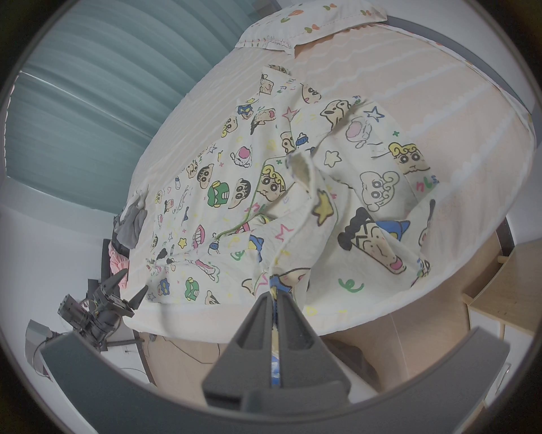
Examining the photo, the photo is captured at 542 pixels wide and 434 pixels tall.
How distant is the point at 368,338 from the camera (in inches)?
14.69

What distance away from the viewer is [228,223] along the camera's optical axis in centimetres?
20.3

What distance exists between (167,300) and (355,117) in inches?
19.55

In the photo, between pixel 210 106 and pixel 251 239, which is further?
pixel 210 106

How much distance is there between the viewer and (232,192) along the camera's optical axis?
0.778 feet

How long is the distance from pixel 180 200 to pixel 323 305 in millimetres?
376

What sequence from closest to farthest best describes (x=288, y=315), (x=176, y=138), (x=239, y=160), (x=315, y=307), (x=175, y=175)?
(x=288, y=315), (x=315, y=307), (x=239, y=160), (x=175, y=175), (x=176, y=138)

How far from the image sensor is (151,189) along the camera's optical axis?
53.8 centimetres

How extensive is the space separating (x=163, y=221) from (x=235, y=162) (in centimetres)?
29.5

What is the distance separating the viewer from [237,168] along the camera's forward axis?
0.241 m

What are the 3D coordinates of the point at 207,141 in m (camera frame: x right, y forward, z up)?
(-0.165, 0.339, 0.198)

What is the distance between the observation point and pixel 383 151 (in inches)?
5.08

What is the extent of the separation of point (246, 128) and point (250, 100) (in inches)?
4.10

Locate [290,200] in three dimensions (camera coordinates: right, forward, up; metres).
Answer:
(0.024, 0.175, 0.020)

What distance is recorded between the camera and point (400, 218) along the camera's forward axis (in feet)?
0.366

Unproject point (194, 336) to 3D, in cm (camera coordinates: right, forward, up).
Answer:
(-15.8, 23.1, -24.8)

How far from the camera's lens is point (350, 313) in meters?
0.125

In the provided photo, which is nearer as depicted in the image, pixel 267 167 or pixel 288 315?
pixel 288 315

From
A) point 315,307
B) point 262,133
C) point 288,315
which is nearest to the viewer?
point 288,315

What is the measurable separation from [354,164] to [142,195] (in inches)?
32.13

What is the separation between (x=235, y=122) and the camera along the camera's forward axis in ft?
0.834

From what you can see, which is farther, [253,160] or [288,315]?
[253,160]

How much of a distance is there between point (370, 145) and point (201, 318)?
36.7cm
